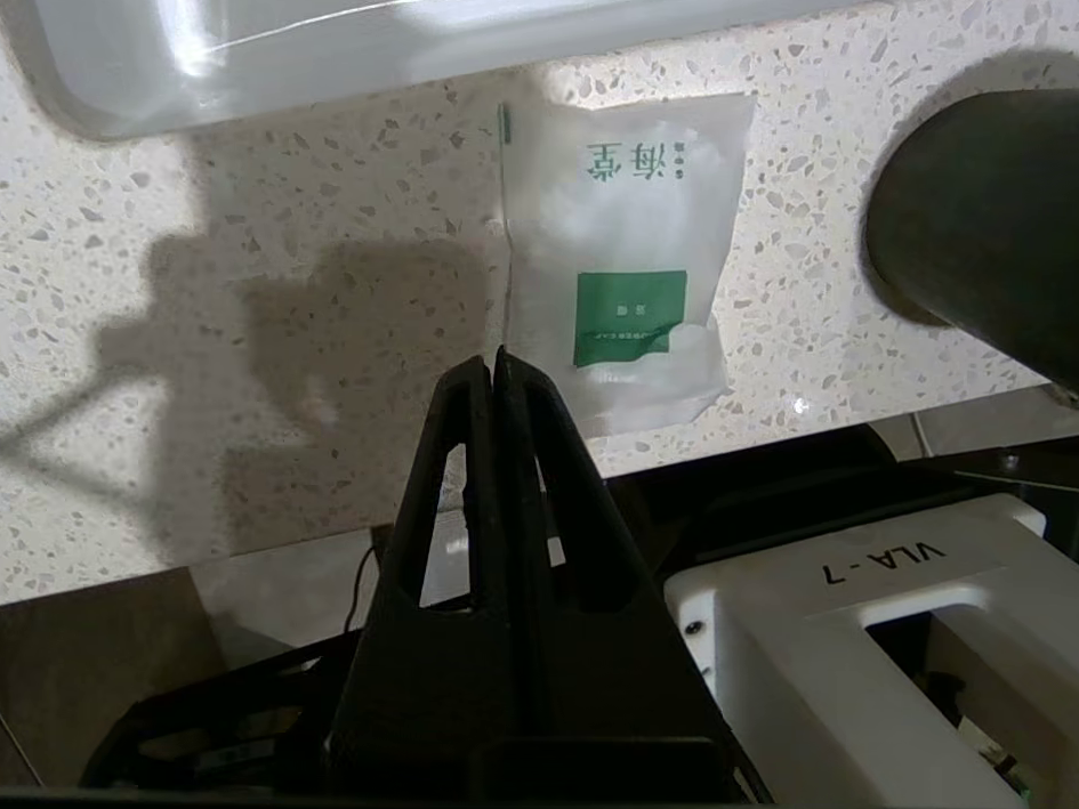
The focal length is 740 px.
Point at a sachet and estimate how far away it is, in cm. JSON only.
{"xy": [623, 245], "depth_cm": 19.2}
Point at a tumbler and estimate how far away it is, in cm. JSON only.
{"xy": [1013, 229], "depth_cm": 16.4}
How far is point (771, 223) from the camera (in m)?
0.212
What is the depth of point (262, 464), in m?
0.227
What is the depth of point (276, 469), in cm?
22.8
